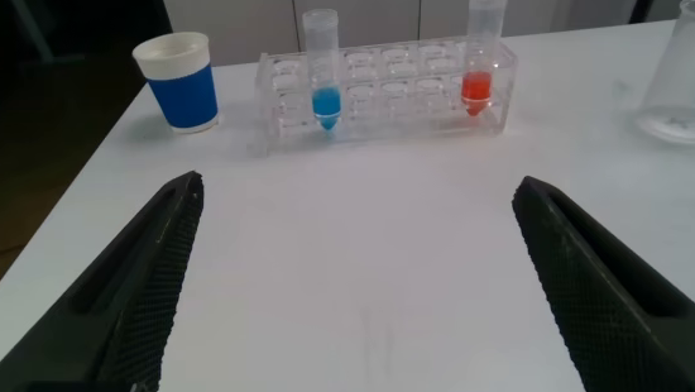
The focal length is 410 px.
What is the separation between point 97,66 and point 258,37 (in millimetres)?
2106

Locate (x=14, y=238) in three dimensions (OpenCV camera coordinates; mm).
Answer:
(-1274, 162, 1464)

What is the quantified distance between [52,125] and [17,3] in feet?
3.776

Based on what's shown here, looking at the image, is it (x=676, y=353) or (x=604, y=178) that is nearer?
(x=676, y=353)

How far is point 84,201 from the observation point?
1.218ft

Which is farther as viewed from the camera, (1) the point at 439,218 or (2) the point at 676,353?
(1) the point at 439,218

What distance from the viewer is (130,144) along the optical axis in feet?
1.458

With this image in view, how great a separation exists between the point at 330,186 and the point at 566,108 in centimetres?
27.1

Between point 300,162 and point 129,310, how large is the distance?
1.084 feet

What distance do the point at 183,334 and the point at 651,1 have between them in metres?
1.757

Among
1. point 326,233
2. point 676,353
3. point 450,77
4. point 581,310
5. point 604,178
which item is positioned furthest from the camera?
point 450,77

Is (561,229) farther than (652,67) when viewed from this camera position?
No

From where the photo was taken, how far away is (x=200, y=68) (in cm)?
41.5

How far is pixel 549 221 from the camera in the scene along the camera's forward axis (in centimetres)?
10.2

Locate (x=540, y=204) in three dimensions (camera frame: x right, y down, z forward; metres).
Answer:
(0.049, 0.002, 0.107)

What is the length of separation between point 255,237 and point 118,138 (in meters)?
0.256

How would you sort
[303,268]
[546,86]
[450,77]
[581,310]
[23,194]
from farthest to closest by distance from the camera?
[23,194], [546,86], [450,77], [303,268], [581,310]

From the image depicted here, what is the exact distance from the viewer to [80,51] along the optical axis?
2990 millimetres

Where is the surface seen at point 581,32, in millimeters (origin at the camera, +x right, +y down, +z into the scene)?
(326, -228, 593)

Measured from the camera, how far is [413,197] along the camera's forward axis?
1.139 ft

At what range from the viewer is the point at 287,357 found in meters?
0.242

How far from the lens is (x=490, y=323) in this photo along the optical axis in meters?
0.254

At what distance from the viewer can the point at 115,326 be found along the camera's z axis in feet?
0.220
